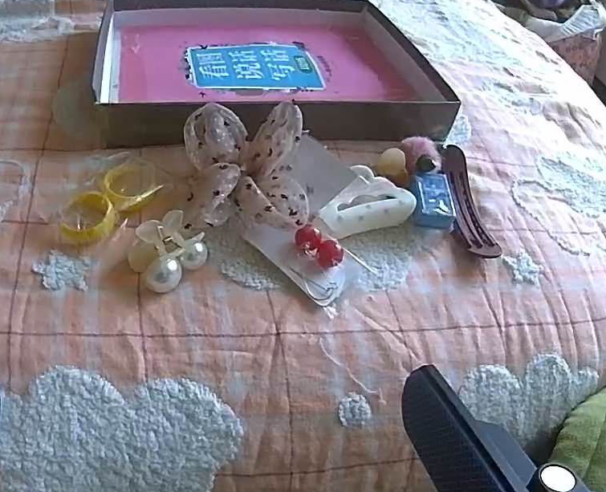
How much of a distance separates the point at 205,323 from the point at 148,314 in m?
0.033

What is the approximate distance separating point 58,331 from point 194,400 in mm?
86

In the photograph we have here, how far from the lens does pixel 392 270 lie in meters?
0.331

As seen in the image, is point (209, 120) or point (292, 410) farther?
point (209, 120)

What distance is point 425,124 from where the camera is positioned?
0.412 meters

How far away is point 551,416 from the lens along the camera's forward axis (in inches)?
12.50

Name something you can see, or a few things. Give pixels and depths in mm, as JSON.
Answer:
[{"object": "pink floor", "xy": [271, 68], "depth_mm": 451}, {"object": "dark red clip", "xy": [472, 217], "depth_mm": 369}, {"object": "dotted fabric bow", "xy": [247, 176], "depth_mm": 327}, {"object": "card", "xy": [314, 279], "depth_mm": 304}]

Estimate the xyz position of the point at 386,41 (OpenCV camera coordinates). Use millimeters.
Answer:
(101, -225, 516)

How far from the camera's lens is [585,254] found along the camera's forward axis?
15.14 inches

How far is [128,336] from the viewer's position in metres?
0.259

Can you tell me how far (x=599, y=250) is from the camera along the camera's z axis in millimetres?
397

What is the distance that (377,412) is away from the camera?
0.901ft

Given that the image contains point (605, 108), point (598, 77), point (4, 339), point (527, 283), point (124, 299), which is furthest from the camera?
point (598, 77)

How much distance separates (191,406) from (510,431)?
21.6 cm

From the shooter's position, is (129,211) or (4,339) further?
(129,211)

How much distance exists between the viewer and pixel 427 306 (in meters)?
0.317

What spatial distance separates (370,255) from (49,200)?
0.729ft

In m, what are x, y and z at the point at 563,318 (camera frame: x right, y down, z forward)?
(0.202, 0.054, 0.338)
